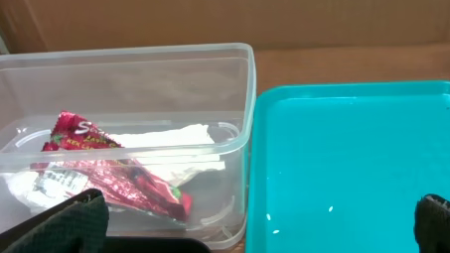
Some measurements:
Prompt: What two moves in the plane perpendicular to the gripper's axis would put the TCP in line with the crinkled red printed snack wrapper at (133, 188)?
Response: left 4.1 inches / down 4.4 inches

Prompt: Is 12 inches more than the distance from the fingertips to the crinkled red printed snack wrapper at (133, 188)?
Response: yes

